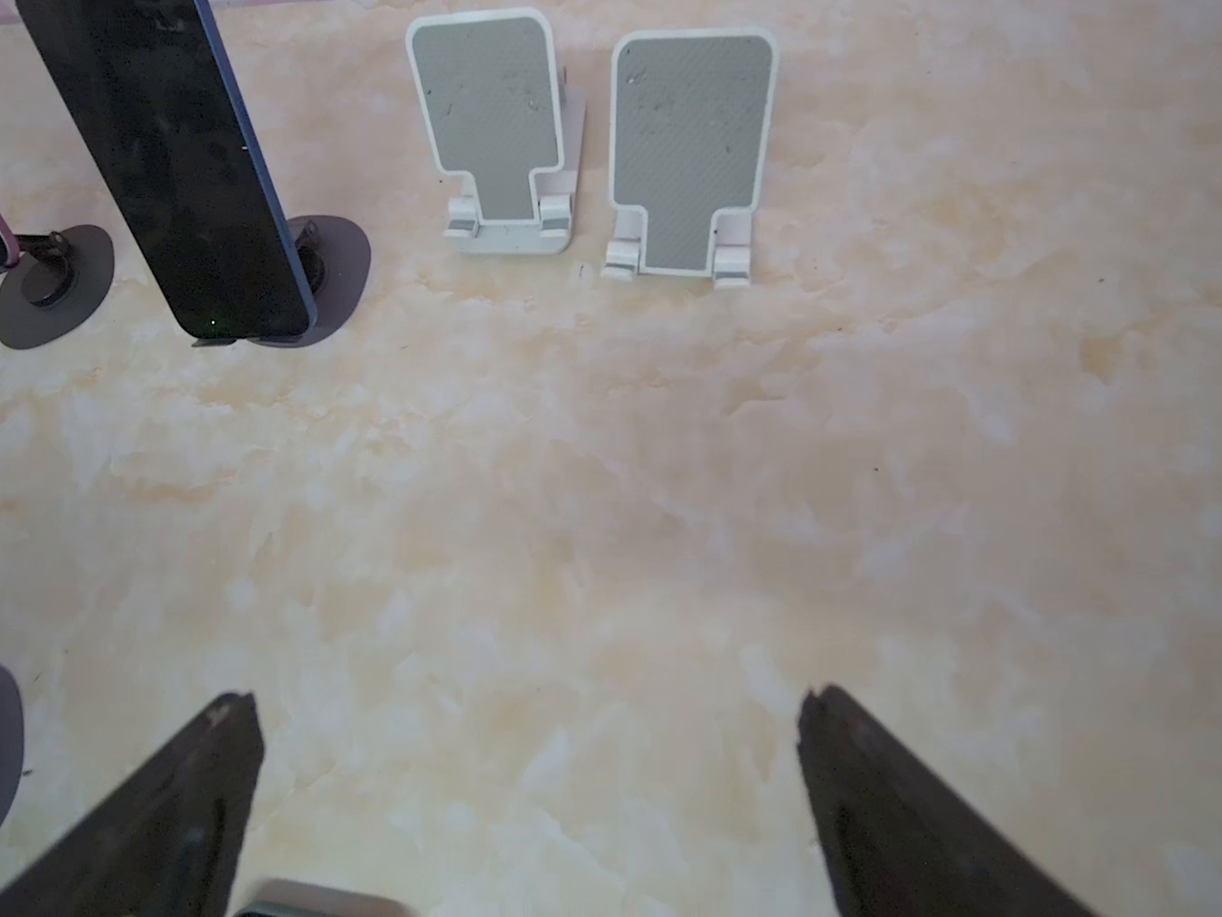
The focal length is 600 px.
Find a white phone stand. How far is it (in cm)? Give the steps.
Pixel: (690, 78)
Endpoints: (610, 151), (764, 158)
Size in pixels = sqrt((764 - 610)^2 + (158 - 151)^2) = 154 px
Real size ≈ 6.4 cm
Distance = focal length * real size / size in pixels = 600 * 6.4 / 154 = 24.9 cm
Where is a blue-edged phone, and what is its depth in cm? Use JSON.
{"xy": [116, 18], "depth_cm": 21.7}
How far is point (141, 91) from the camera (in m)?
0.231
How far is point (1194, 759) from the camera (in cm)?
19.5
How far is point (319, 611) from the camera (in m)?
0.269
